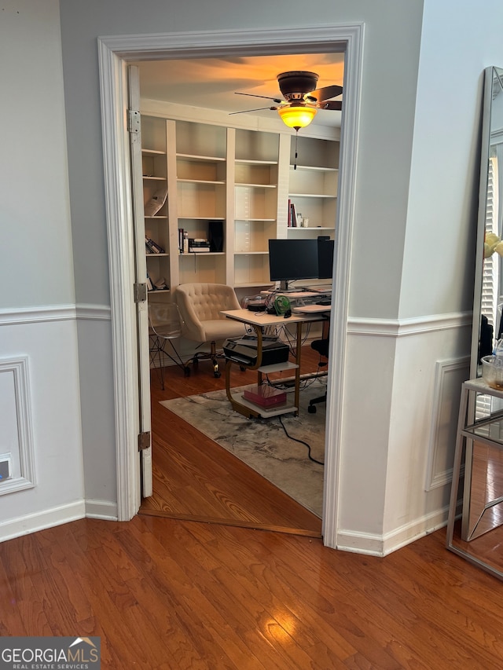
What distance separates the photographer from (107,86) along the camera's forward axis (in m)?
2.08

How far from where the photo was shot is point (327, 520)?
2279 millimetres

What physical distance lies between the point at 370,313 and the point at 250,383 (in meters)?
2.68

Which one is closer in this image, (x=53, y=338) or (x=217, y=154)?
(x=53, y=338)

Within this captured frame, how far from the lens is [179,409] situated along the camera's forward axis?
398 cm

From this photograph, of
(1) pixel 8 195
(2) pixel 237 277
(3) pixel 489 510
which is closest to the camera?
(1) pixel 8 195

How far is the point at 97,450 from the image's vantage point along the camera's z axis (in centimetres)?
244

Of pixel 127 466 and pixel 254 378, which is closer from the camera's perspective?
pixel 127 466

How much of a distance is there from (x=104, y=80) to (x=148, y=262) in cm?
317

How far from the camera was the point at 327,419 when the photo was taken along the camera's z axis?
87.7 inches

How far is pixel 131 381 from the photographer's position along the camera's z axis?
236cm

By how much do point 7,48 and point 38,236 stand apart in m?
0.75

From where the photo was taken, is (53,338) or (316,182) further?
(316,182)

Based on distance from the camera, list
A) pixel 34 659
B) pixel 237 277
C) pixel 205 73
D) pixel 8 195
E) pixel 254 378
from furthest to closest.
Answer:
pixel 237 277 → pixel 254 378 → pixel 205 73 → pixel 8 195 → pixel 34 659

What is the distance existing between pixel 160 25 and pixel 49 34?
0.49 m

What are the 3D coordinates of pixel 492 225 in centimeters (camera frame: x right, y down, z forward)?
(106, -48, 219)

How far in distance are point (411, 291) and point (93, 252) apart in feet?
4.63

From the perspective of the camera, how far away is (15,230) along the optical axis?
214 cm

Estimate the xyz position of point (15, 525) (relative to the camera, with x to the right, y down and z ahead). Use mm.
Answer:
(-1105, 893, 2316)

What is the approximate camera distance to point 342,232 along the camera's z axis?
2.03 meters

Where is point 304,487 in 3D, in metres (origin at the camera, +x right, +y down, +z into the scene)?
(0.30, 0.86, 2.80)

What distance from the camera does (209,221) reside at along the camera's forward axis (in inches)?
213

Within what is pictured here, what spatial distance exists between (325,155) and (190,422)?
4174mm
